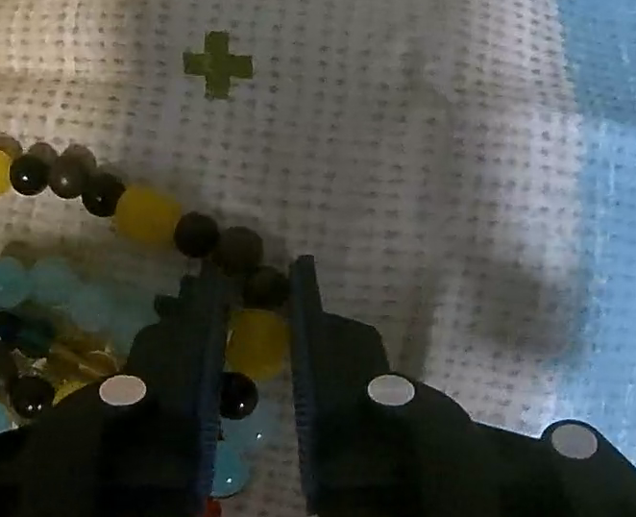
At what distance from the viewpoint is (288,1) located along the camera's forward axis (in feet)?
0.430

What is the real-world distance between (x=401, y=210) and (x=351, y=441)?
0.066 meters

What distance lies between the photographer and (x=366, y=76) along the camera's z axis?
0.129 metres

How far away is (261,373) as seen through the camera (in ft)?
0.386

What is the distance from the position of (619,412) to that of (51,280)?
13.2cm

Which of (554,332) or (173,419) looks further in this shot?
(554,332)

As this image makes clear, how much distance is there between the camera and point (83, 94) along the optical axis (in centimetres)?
12.8

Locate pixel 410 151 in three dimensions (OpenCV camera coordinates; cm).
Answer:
(2.0, -2.3, 12.7)

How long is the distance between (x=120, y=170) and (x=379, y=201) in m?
0.058

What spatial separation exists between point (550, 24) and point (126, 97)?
10.6 cm

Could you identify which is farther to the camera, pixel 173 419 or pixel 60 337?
pixel 60 337

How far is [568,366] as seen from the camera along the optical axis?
12.4cm

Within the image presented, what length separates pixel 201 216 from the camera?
12.2 centimetres

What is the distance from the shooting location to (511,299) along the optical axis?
0.406 ft

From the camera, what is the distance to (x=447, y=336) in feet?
0.406

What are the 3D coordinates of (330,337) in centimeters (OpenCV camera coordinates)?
(0.2, 1.2, 8.8)

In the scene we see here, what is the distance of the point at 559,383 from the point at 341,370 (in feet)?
0.221

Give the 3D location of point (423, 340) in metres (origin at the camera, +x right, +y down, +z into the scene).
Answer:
(0.022, 0.018, 0.124)

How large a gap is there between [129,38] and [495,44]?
88mm

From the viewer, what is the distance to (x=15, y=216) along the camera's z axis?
0.125 metres
